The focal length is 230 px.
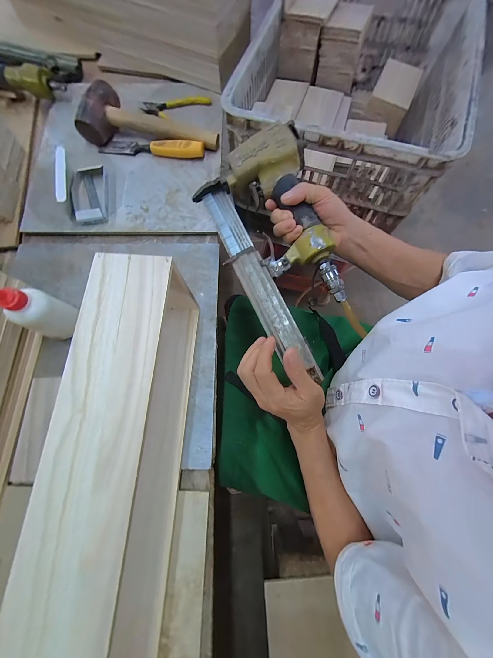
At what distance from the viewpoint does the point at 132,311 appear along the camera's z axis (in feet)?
0.791

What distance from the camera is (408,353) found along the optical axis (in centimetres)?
21.9

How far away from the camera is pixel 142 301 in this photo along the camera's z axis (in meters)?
0.243

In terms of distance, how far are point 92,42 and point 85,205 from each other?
1.491ft

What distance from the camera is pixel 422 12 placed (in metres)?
0.564

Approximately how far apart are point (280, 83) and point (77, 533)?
3.046ft

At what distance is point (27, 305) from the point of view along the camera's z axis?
1.018 feet

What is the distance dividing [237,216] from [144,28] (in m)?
0.535

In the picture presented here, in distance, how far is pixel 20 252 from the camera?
45.4cm

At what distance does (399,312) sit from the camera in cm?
26.8

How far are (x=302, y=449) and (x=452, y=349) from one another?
20.1cm

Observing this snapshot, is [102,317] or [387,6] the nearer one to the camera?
[102,317]

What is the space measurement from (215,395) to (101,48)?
2.893ft

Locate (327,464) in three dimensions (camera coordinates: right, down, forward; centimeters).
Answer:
(10.2, 17.0, 28.4)

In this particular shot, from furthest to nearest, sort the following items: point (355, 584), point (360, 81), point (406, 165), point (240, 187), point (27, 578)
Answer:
point (360, 81), point (406, 165), point (240, 187), point (355, 584), point (27, 578)

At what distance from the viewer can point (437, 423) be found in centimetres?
16.6

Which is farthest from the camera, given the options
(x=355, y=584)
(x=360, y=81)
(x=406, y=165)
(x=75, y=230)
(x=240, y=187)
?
(x=360, y=81)

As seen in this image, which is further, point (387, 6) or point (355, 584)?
point (387, 6)

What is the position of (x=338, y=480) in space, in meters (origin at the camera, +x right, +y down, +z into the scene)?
(0.115, 0.189, 0.283)

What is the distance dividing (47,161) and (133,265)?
1.606ft

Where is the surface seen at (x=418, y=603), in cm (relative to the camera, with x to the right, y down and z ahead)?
(13.1, 20.8, 17.1)

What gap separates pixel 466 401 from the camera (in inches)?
5.99

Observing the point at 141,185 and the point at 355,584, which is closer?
the point at 355,584
